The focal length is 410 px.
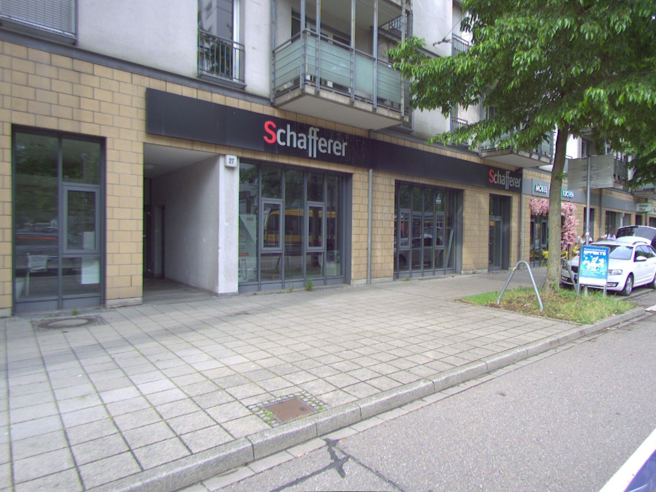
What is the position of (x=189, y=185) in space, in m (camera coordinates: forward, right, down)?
(10.30, -3.42, -1.46)

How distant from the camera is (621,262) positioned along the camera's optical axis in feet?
36.1

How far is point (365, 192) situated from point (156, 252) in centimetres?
670

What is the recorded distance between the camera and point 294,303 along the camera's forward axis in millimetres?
8247

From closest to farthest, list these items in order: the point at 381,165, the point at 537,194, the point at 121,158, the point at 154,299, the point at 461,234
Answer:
the point at 121,158 → the point at 154,299 → the point at 381,165 → the point at 461,234 → the point at 537,194

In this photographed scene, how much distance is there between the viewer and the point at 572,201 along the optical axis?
1952 centimetres

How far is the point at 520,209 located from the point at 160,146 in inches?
560

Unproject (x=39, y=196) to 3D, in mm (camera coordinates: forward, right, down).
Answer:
(9437, -6432, -1073)

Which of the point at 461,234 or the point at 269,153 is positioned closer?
the point at 269,153

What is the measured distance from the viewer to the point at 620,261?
11.1 meters

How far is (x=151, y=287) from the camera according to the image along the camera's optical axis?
1026 cm

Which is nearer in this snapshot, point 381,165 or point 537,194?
point 381,165

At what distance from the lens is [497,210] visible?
17.7m

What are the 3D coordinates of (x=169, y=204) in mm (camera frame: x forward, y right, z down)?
(11514, -4361, -1109)

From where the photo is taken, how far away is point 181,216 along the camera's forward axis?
10.8 meters

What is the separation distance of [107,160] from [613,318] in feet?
31.6

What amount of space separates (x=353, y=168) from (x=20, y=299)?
7575 millimetres

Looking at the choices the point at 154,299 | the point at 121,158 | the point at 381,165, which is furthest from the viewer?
the point at 381,165

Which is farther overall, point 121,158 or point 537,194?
point 537,194

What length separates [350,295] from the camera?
9.26 metres

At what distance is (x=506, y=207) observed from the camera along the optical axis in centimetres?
1660

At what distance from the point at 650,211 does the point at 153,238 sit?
32361mm

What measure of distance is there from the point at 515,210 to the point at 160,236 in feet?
44.1
